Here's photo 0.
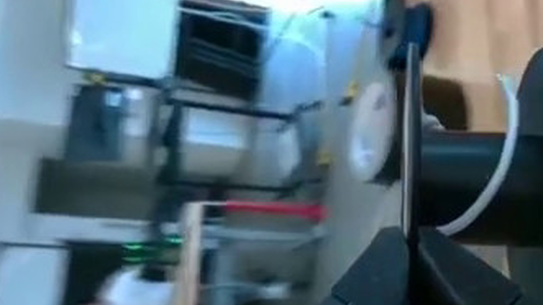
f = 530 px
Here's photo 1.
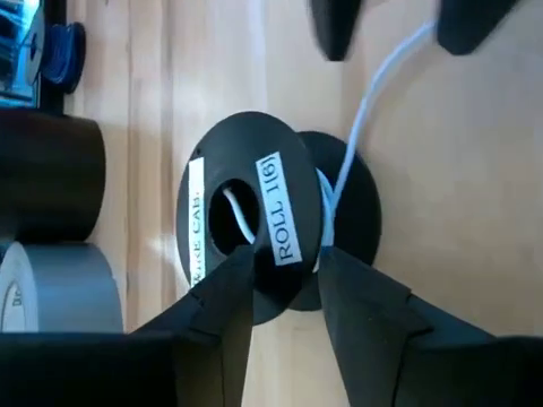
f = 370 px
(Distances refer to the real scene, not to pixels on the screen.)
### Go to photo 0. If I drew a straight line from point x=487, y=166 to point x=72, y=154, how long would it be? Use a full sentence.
In the real scene, point x=487, y=166 and point x=72, y=154 are separated by 11 feet, point to point.

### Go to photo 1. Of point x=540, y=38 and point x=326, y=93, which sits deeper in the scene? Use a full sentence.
Comparing point x=326, y=93 and point x=540, y=38, the more distant object is point x=326, y=93.

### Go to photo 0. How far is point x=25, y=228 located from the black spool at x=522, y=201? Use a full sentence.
The distance of point x=25, y=228 from the black spool at x=522, y=201 is about 15 feet.

